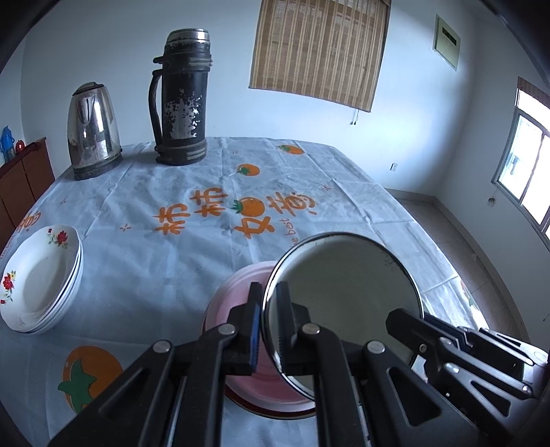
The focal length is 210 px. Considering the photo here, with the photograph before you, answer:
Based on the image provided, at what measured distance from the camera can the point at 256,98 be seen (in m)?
1.466

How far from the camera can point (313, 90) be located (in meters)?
1.482

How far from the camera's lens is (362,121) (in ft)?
5.634

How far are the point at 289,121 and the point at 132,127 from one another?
1385 mm

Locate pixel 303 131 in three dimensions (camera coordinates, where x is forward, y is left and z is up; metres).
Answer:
(1.726, -0.312, 0.941)

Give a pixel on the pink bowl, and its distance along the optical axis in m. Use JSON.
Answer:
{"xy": [237, 292], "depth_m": 0.149}

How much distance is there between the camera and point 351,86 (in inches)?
57.55

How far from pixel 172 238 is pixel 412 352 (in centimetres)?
29.7

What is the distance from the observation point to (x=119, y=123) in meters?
1.276

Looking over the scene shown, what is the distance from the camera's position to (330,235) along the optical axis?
0.427 ft

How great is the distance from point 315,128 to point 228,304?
194.3 cm

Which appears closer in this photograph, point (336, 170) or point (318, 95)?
point (336, 170)

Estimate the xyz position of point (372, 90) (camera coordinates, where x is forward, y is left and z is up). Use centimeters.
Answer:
(148.3, -99.1, 139.2)

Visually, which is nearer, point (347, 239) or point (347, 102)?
point (347, 239)

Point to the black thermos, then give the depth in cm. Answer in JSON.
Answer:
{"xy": [182, 100], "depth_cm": 35.0}

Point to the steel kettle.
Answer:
(92,130)

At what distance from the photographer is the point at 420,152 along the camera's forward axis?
200.9cm

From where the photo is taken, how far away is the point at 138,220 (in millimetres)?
291

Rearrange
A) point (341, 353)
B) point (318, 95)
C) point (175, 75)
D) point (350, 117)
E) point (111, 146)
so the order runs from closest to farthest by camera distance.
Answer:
1. point (341, 353)
2. point (175, 75)
3. point (111, 146)
4. point (318, 95)
5. point (350, 117)

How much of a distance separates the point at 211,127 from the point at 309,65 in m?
1.001
